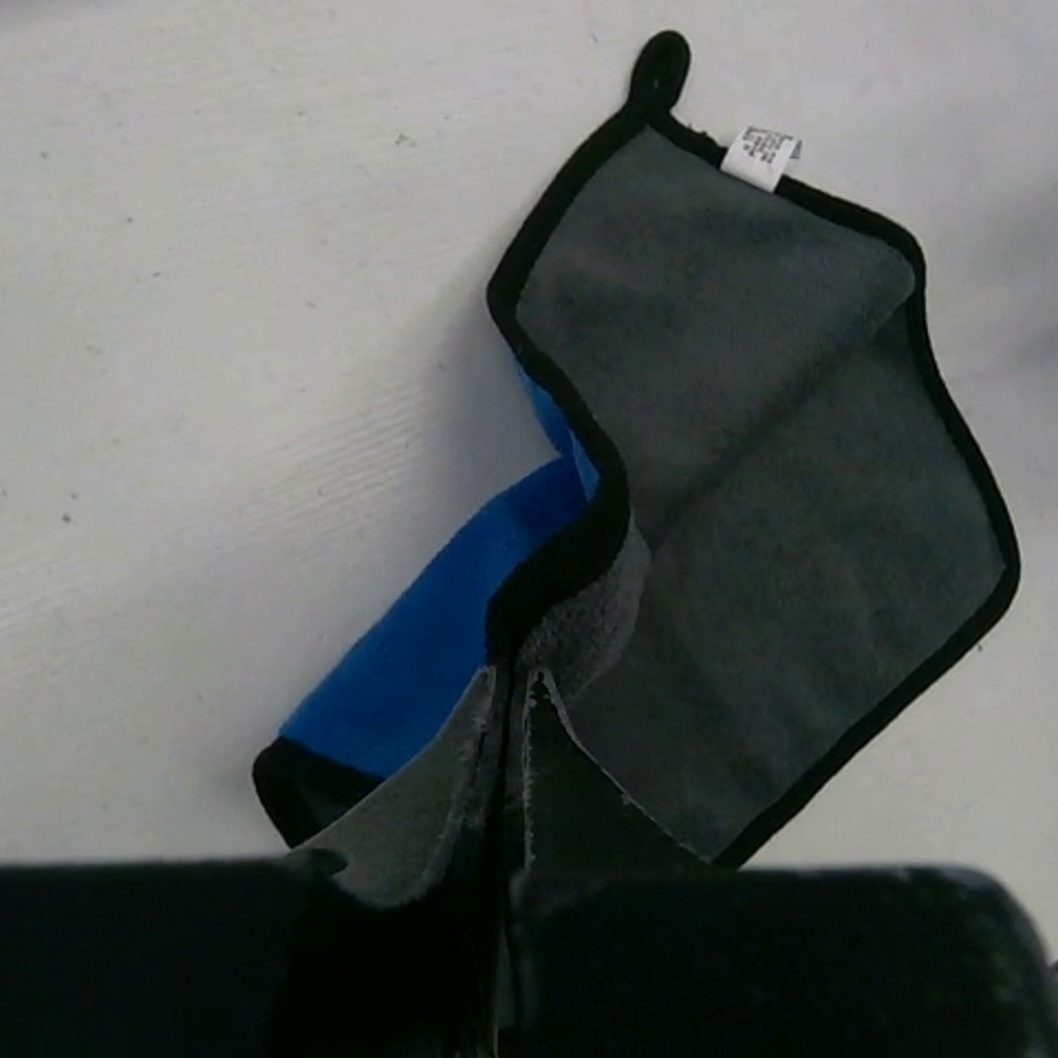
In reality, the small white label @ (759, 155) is 2.2 centimetres wide.
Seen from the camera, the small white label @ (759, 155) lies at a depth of 32.8 centimetres.
